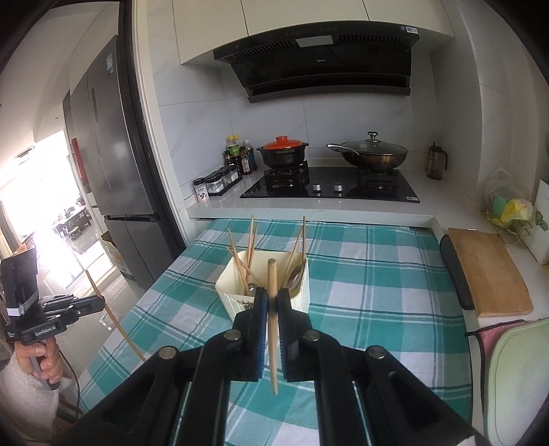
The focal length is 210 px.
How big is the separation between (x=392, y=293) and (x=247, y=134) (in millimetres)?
1190

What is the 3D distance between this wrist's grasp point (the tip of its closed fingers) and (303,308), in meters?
0.275

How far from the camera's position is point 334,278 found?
0.511 metres

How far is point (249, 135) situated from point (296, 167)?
48.3 centimetres

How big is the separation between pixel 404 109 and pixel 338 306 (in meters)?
1.084

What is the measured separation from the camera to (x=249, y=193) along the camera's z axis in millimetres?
931

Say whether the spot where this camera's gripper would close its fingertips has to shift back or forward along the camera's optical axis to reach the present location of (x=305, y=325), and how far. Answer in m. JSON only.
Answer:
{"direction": "back", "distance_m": 0.044}

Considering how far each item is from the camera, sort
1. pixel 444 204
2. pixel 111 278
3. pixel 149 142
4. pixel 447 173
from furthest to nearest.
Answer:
pixel 111 278 > pixel 447 173 > pixel 149 142 > pixel 444 204

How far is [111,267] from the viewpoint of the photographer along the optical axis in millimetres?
2619

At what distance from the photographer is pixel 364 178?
0.806m

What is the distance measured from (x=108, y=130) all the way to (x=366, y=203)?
1285 mm

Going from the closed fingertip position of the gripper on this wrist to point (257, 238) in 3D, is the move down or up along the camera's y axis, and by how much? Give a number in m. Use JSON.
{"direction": "up", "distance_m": 0.032}

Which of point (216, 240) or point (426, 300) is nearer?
point (426, 300)

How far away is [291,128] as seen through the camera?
3.651 feet

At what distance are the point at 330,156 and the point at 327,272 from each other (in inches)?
33.25

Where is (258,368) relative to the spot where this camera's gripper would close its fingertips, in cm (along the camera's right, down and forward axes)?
(-0.6, 1.2, -6.2)

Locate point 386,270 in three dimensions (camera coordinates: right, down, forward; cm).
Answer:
(30.3, 8.8, 49.0)

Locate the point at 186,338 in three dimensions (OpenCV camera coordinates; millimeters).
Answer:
(-193, 233, 419)

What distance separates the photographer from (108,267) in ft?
8.607

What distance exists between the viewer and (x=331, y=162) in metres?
1.133

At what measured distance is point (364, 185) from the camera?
820mm

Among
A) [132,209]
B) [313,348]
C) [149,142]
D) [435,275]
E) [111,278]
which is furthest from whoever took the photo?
[111,278]

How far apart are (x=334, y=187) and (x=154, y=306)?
0.758 metres

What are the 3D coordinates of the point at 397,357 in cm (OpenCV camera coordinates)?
(23.9, 22.6, 29.7)

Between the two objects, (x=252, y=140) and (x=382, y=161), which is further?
(x=252, y=140)

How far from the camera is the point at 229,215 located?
34.03 inches
